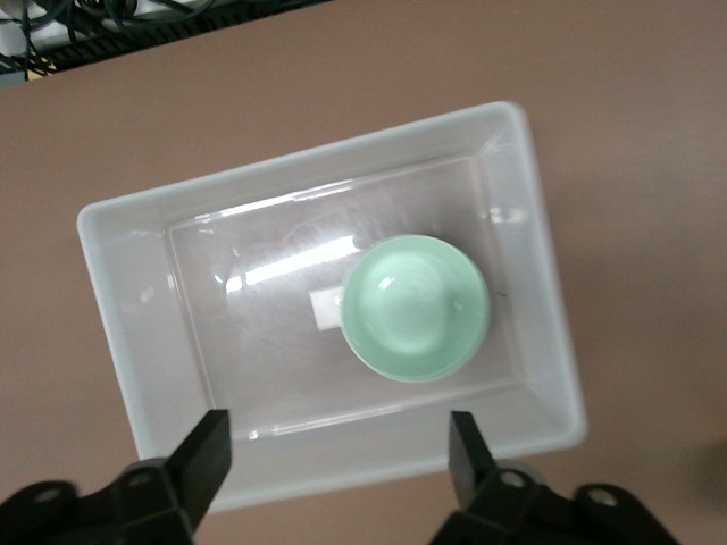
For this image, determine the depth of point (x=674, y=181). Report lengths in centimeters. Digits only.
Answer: 38.0
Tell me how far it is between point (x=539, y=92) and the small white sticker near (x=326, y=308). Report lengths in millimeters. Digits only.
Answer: 268
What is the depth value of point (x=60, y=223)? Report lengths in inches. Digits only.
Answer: 16.4
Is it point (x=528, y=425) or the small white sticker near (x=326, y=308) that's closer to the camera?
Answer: point (x=528, y=425)
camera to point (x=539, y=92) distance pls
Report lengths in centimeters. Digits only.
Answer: 38.2
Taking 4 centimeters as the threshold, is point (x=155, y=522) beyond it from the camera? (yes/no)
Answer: yes
